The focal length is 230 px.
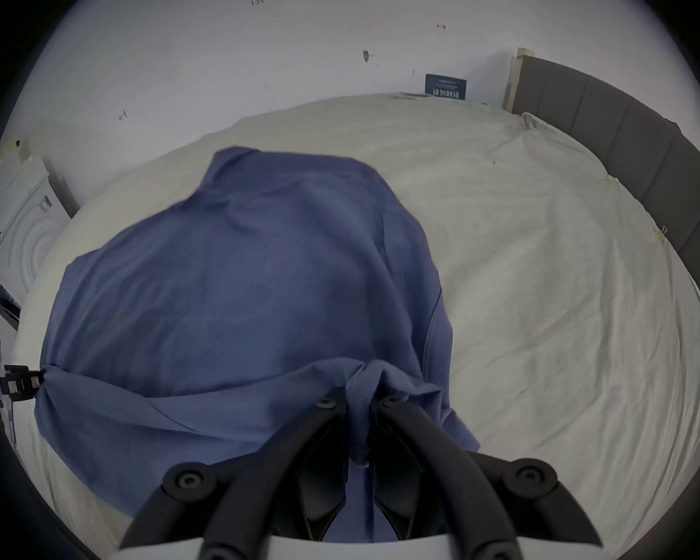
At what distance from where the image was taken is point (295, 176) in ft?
0.738

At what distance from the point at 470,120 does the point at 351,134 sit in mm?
330

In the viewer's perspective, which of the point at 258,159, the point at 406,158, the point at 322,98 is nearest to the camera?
the point at 258,159

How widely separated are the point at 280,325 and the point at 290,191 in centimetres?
13.6

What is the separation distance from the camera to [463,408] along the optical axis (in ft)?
0.365

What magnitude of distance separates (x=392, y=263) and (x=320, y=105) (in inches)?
26.72

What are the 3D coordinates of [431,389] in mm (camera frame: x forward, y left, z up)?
(107, -43, -59)

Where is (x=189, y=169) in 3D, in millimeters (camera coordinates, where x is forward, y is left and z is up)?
(357, 329, 228)

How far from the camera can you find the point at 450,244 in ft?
0.597

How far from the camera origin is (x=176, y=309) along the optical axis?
0.156m

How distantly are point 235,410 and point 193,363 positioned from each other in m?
0.052

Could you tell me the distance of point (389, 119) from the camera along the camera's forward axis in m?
0.403

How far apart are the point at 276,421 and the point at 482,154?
421 millimetres

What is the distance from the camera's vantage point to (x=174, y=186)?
0.316m

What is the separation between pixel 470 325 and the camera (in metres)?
0.141

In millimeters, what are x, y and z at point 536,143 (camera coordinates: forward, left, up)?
(342, -423, 323)

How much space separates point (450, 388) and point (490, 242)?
0.451 ft

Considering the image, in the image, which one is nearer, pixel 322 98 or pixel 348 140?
pixel 348 140

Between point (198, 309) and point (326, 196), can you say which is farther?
point (326, 196)

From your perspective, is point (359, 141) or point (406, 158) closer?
point (406, 158)

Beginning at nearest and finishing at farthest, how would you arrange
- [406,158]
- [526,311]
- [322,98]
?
[526,311] → [406,158] → [322,98]

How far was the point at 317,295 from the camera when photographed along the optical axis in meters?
0.156

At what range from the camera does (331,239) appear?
17.7cm
